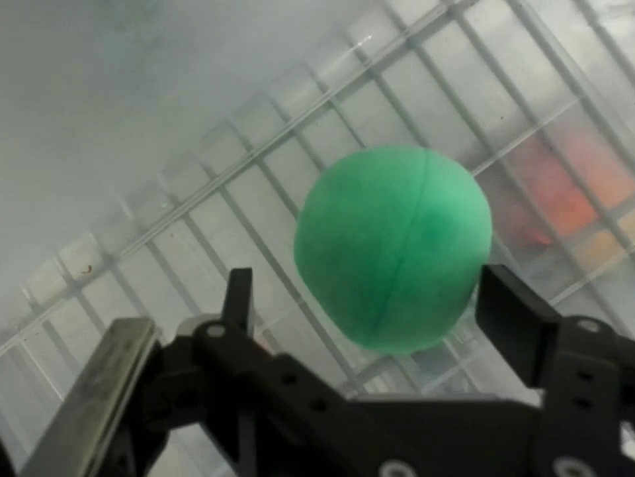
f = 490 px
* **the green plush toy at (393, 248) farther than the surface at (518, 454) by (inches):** 2.9
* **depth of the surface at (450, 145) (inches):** 8.2
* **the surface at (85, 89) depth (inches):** 8.5
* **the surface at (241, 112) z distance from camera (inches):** 8.4
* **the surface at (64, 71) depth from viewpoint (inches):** 8.5
